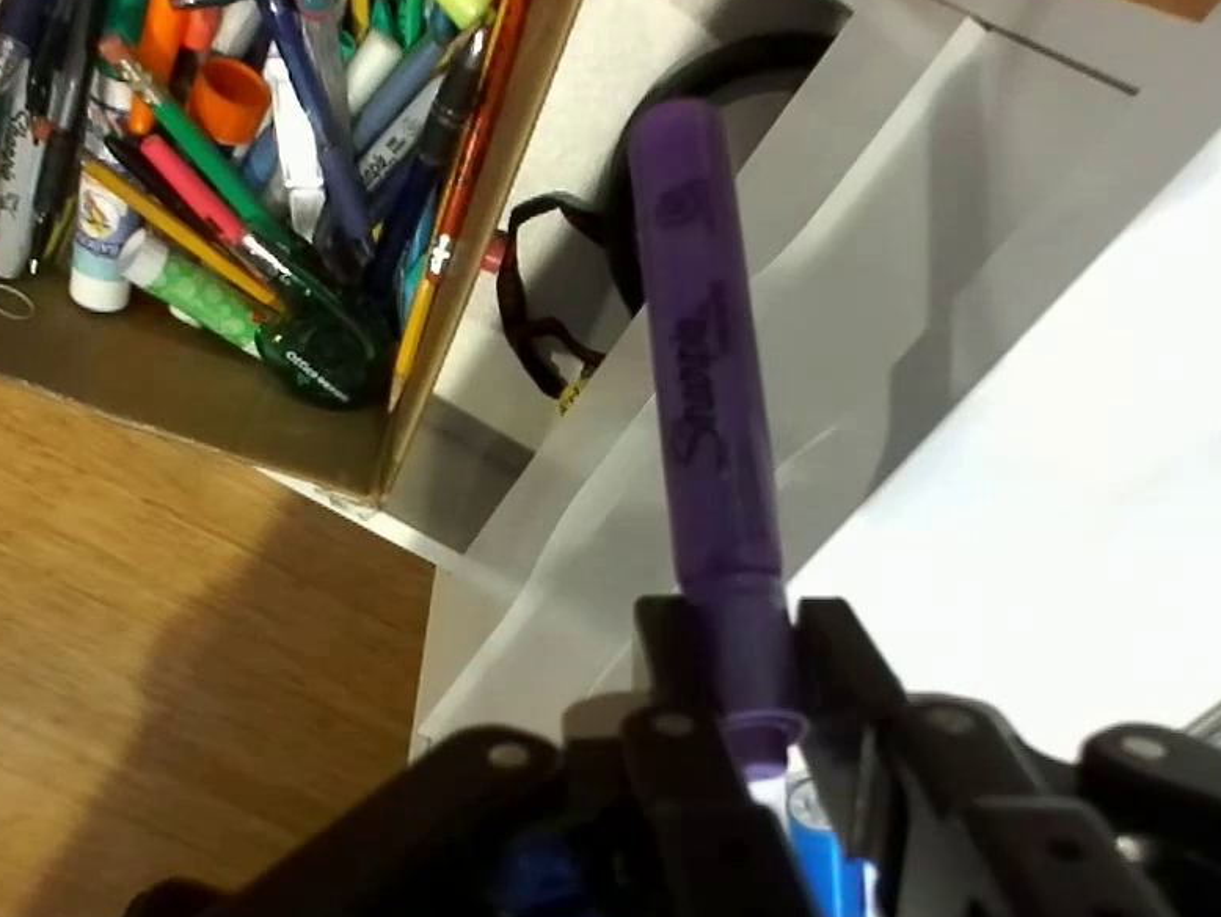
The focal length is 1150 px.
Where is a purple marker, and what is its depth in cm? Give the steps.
Pixel: (708, 404)
Opposite edges: (663, 446), (767, 433)
Size in the image = sqrt((767 - 663)^2 + (446 - 433)^2) = 105 px
True size: about 1.6 cm
Distance = focal length * true size / size in the image = 1150 * 1.6 / 105 = 17.5 cm
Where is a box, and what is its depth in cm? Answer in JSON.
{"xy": [129, 365], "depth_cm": 45.2}
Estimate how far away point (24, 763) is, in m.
1.275
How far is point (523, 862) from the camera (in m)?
0.116
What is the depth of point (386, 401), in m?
0.480
